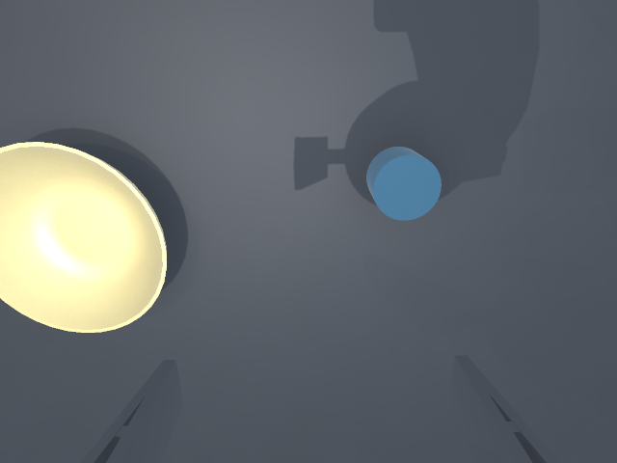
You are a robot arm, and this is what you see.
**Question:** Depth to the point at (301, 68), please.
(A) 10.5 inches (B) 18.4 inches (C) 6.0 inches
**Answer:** (A) 10.5 inches

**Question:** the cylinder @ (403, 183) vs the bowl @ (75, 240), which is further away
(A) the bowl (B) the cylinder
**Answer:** (A) the bowl

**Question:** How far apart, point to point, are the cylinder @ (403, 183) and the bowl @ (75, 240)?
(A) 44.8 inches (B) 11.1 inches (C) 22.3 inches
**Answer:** (B) 11.1 inches

